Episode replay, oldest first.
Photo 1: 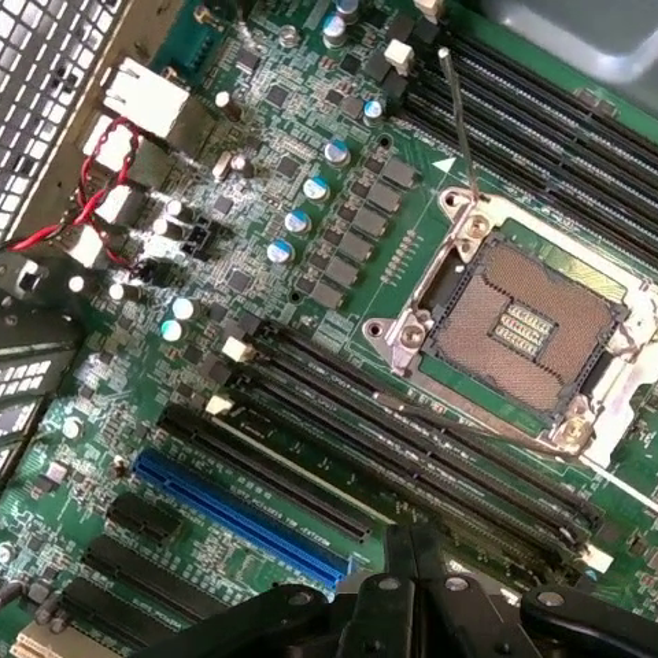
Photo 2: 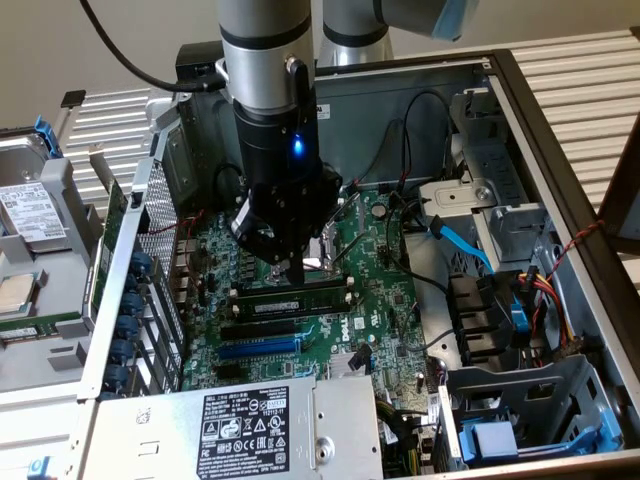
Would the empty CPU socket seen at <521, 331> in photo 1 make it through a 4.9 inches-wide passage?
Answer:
yes
